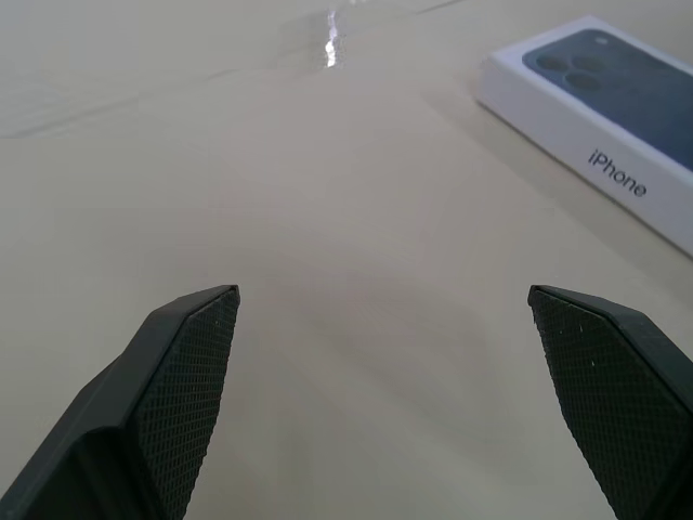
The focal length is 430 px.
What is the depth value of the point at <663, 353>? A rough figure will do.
It's 7 centimeters away.
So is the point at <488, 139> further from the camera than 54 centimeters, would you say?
no
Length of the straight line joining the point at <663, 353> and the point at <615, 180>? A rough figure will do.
16 centimeters or so.
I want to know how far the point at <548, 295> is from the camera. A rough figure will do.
Looks like 10 centimeters.
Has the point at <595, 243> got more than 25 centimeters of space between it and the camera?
no
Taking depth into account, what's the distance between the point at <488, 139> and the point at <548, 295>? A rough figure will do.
About 15 centimeters, straight-line.
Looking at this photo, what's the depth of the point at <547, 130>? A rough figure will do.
Somewhere near 22 centimeters.
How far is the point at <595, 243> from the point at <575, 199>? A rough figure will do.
That's roughly 3 centimeters.
